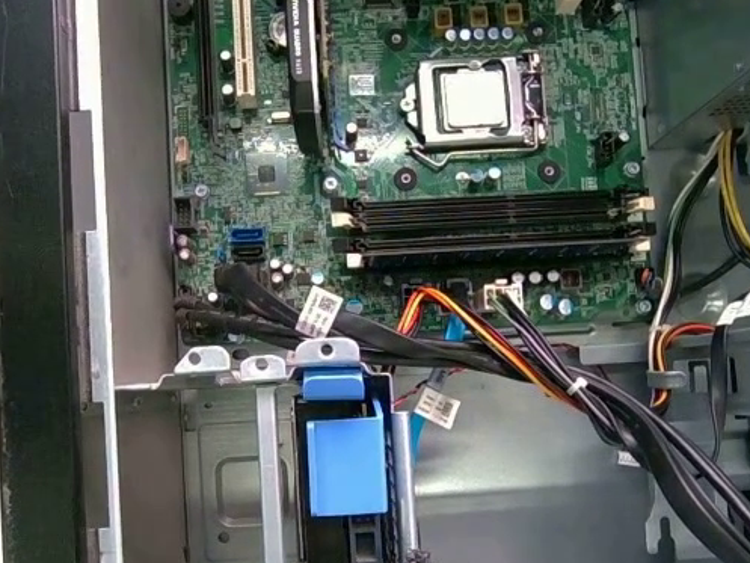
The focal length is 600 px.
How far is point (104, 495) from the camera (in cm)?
15.1
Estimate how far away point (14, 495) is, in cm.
14.4
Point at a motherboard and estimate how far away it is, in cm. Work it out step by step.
Position in the image: (375, 145)
Opposite edges: (171, 159), (642, 159)
Size in the image = 642 - 171 = 471 px
Actual size: about 24.5 cm
Depth = focal length * actual size / size in the image = 600 * 24.5 / 471 = 31.2 cm
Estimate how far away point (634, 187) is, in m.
0.300
